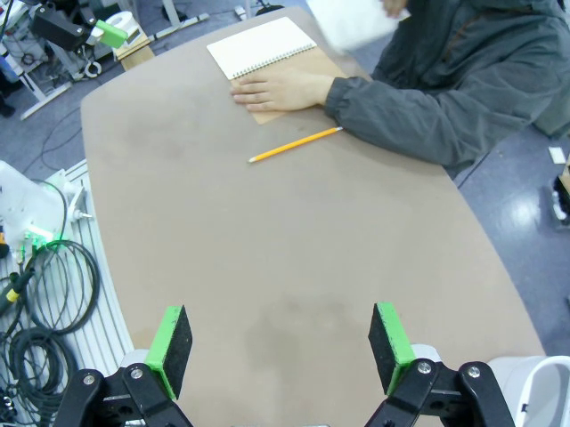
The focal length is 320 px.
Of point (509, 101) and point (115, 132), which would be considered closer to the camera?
point (509, 101)

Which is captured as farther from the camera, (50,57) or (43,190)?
(50,57)

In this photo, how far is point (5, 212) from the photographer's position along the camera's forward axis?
0.51 metres

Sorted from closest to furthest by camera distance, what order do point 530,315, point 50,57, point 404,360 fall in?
1. point 404,360
2. point 530,315
3. point 50,57

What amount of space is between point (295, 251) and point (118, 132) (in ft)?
1.43

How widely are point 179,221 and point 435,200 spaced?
42.6 centimetres

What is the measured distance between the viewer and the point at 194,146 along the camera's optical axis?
562 millimetres

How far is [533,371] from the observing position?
276mm

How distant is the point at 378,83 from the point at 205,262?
41.0 cm

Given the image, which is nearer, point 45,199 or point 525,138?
point 45,199

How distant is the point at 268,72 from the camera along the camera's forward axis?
57.6 centimetres

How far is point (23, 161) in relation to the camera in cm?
168.8

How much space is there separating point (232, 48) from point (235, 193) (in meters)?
0.37

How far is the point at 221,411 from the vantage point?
0.41 meters

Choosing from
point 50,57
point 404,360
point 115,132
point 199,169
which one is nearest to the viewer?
point 404,360

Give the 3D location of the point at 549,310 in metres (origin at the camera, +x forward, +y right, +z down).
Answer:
(1.212, 1.355, 0.460)

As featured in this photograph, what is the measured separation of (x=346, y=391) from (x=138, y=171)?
51.1 cm

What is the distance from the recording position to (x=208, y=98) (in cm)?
60.0

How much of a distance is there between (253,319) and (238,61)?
1.702 feet

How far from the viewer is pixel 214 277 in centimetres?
47.7

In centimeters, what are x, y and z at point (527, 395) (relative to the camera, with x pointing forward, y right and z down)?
(26.8, 29.2, 21.0)

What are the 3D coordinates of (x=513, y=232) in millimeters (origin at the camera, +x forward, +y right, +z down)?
(1367, 1165, 58)

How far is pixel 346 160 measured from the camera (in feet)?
1.75
